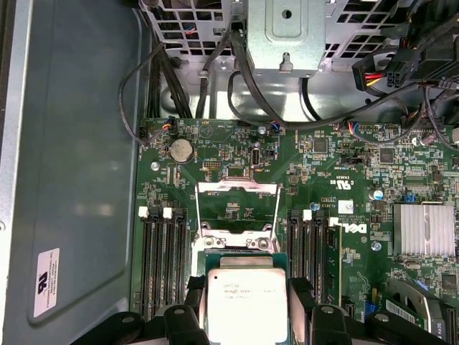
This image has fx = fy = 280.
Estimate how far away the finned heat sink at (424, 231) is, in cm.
23.0
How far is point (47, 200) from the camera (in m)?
0.138
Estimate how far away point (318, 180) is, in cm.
24.9
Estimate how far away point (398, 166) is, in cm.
24.7
